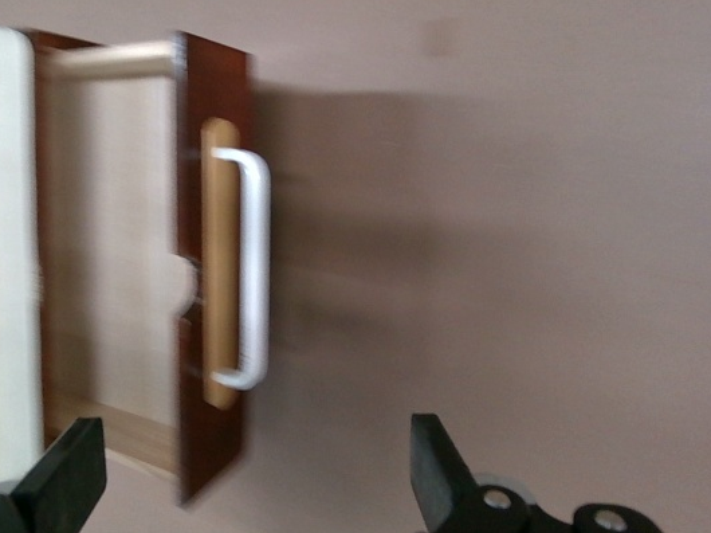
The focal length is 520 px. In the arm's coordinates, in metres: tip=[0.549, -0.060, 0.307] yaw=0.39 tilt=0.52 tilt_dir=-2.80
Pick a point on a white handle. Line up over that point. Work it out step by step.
White handle: at (251, 371)
Spot straight below the gripper: (460, 247)
Error right in the image ≈ -0.130 m
Error up in the image ≈ -0.088 m
Image right, in the arm's axes = (cos(yaw), sin(yaw)) = (cos(0.39), sin(0.39)) = (0.925, 0.380)
Image up, in the arm's axes = (-sin(yaw), cos(yaw)) = (-0.380, 0.925)
Move = error right · image right + error up · image up = -0.130 · (0.925, 0.380) + (-0.088) · (-0.380, 0.925) = (-0.087, -0.131) m
New position = tip + move = (0.549, -0.060) + (-0.087, -0.131) = (0.462, -0.191) m
Length of the move = √((-0.087)² + (-0.131)²) = 0.157 m
Lined up to begin with (within 0.02 m)? 0.157 ≥ 0.02, so no
